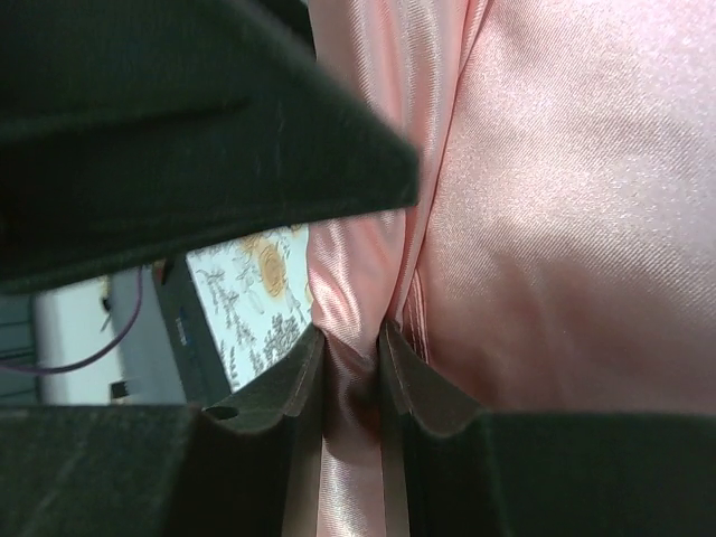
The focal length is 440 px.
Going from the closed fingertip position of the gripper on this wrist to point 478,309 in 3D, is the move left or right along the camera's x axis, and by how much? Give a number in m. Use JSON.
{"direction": "right", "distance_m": 0.034}

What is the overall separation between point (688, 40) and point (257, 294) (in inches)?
8.42

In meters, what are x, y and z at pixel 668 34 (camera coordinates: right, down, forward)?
(0.057, -0.044, 0.080)

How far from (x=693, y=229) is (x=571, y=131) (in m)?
0.031

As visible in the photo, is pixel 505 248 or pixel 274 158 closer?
pixel 274 158

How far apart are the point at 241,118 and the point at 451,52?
6.6 cm

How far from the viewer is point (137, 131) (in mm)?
67

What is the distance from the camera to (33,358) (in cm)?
225.3

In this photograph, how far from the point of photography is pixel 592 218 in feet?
0.303

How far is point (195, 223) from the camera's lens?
0.075 metres

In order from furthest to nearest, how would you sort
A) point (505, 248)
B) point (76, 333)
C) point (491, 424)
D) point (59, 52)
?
1. point (76, 333)
2. point (505, 248)
3. point (59, 52)
4. point (491, 424)

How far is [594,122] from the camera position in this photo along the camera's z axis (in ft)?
0.297

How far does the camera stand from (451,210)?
4.79 inches

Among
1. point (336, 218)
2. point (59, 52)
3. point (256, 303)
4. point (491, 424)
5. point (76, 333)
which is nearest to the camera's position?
point (491, 424)

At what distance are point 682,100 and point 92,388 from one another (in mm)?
2628

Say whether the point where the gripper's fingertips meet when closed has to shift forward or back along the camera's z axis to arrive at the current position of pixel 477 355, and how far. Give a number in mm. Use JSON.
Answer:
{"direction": "back", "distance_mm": 28}

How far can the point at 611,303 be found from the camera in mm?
91

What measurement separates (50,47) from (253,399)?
0.063 metres

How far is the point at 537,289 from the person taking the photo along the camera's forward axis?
104mm

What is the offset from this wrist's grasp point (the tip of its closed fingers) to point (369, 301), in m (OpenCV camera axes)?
(0.005, -0.011, -0.026)

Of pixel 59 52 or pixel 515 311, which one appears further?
pixel 515 311

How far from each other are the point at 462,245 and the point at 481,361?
0.106ft

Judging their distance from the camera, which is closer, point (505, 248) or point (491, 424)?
point (491, 424)

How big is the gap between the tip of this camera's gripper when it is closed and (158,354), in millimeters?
421

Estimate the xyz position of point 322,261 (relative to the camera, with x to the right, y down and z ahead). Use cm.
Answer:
(-1.0, -0.3, 12.4)

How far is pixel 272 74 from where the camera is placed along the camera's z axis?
0.218 feet

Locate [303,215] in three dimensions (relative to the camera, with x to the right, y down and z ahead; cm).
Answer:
(-1.0, -1.0, 7.9)
